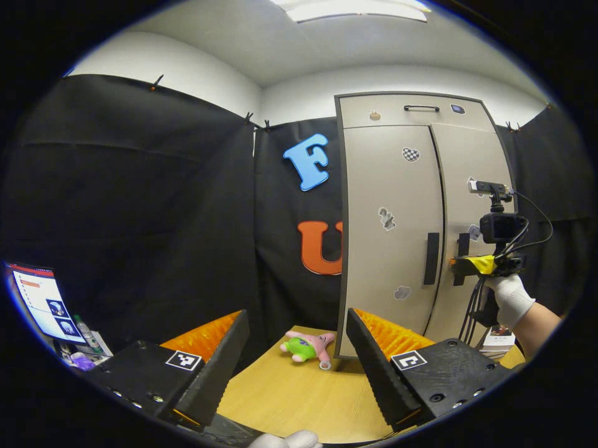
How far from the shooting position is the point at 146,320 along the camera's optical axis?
1.827 feet

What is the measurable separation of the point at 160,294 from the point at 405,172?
3.275ft

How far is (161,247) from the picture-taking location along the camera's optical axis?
67.7 centimetres

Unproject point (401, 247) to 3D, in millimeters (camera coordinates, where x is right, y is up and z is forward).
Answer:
(249, -66, 436)

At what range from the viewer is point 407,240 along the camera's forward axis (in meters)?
0.43

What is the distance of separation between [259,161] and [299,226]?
1.594 feet

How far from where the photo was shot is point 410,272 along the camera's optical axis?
1.398ft

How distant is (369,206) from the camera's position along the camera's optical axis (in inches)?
18.31

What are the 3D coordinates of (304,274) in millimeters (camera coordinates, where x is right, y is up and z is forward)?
(27, -293, 996)

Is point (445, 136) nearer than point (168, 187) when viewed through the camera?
Yes

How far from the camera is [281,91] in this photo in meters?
1.48

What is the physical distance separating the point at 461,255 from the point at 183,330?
1.10 m

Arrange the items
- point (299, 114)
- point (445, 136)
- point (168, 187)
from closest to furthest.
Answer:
point (445, 136) → point (168, 187) → point (299, 114)

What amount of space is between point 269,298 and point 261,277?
0.14 metres

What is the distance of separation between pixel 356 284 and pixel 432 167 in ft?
1.31

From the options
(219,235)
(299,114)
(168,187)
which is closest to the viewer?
(168,187)

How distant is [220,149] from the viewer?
0.90m

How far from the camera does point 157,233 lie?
666 millimetres

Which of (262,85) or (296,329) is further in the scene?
(262,85)

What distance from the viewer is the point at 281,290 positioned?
3.392ft

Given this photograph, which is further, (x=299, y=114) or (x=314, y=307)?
(x=299, y=114)

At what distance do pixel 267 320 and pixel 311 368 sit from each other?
0.54 metres

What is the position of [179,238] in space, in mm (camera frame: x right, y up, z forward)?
(-512, -66, 745)
